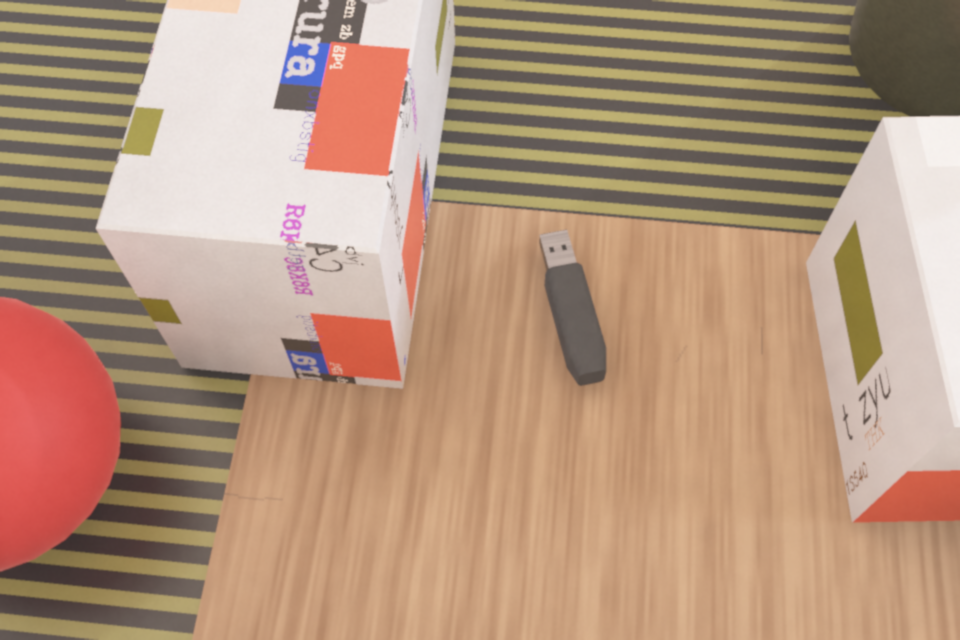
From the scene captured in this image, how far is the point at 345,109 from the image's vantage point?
242 millimetres

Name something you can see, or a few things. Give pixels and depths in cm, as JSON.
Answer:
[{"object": "plug", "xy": [573, 310], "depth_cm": 28.9}]

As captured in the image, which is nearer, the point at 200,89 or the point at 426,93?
the point at 200,89

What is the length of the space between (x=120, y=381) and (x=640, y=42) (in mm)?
191

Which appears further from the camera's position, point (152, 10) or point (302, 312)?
point (152, 10)

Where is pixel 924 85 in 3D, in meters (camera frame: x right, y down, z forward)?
(0.131, -0.069, 0.316)

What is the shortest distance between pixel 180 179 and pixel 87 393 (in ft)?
0.179

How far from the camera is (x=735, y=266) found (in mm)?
308

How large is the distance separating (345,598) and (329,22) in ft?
0.459

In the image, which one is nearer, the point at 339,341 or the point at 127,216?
the point at 127,216

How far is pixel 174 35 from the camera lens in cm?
25.2

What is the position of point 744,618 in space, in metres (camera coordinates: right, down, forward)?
(0.065, 0.073, 0.263)

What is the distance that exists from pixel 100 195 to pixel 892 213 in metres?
0.221

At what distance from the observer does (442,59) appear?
1.026 ft

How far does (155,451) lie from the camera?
28.4 cm

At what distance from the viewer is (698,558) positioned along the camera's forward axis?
0.885 ft

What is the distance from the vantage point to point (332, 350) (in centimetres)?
27.3

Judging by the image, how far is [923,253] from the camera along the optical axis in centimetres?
23.0
